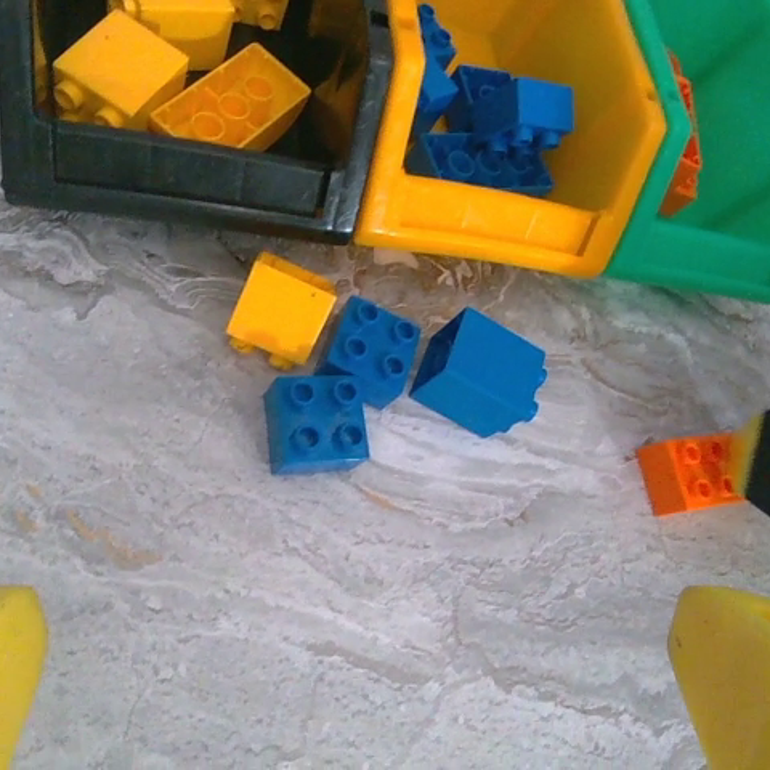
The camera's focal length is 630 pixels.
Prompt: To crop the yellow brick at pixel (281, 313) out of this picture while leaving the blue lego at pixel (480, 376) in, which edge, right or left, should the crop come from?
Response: left

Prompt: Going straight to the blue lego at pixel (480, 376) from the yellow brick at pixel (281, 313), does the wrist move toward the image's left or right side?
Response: right

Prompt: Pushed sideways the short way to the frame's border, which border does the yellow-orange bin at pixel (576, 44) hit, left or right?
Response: right

